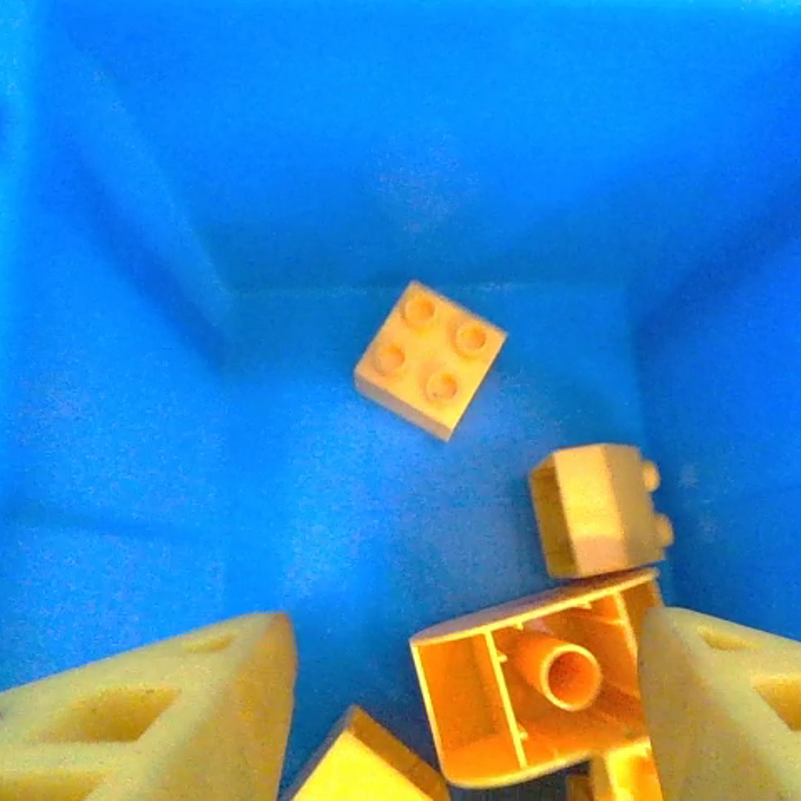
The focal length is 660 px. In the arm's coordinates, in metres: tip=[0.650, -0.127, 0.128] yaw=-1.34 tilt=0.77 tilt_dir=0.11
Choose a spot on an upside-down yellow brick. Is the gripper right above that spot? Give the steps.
Upside-down yellow brick: at (530, 693)
Spot straight below the gripper: (433, 634)
Offset right in the picture ≈ 0.023 m
Offset up in the picture ≈ -0.014 m
Picture right, in the arm's axes = (cos(yaw), sin(yaw)) = (cos(-1.34), sin(-1.34)) = (0.229, -0.973)
Picture up, in the arm's axes = (-sin(yaw), cos(yaw)) = (0.973, 0.229)
Move = offset right × picture right + offset up × picture up = 0.023 × (0.229, -0.973) + (-0.014) × (0.973, 0.229) = (-0.008, -0.026) m
Goal = tip + move = (0.650, -0.127) + (-0.008, -0.026) = (0.642, -0.153) m
Length of the move = √((-0.008)² + (-0.026)²) = 0.027 m
Lined up (within 0.02 m)? 0.027 ≥ 0.02, so no
